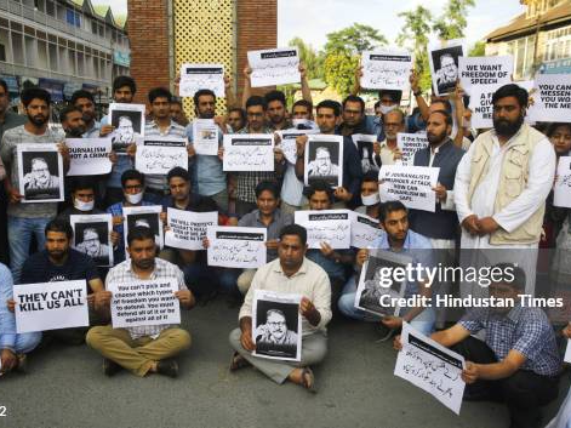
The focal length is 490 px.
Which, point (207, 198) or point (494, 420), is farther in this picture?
point (207, 198)

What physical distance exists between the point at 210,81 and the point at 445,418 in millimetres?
4717

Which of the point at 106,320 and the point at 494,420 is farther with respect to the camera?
the point at 106,320

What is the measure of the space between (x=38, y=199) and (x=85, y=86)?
2007 inches

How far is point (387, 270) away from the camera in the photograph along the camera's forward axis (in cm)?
423

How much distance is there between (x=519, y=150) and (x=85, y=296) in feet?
11.9

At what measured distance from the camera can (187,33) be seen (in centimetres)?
1144

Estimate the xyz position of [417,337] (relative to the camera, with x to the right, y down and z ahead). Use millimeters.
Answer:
(857, 802, 3178)

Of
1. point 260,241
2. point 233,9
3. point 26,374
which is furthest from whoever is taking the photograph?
point 233,9

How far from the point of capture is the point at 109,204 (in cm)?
569

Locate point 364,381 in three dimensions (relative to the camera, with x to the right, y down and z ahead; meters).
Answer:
(0.64, 1.37, 4.01)

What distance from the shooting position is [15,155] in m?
4.95

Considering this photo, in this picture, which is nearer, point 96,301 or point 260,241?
point 96,301

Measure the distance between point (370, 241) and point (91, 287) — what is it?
2.67 m

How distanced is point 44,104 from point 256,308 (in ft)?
10.1

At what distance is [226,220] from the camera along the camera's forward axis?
220 inches

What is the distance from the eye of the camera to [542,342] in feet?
10.3

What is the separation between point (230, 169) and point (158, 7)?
7.38 meters

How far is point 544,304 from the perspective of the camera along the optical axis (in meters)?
3.78

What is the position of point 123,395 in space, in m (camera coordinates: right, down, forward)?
(-1.23, 1.37, 3.76)

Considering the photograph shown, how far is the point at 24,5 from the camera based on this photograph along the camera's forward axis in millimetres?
40373

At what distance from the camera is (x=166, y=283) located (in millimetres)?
3967

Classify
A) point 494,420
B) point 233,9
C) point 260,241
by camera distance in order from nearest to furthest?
point 494,420
point 260,241
point 233,9
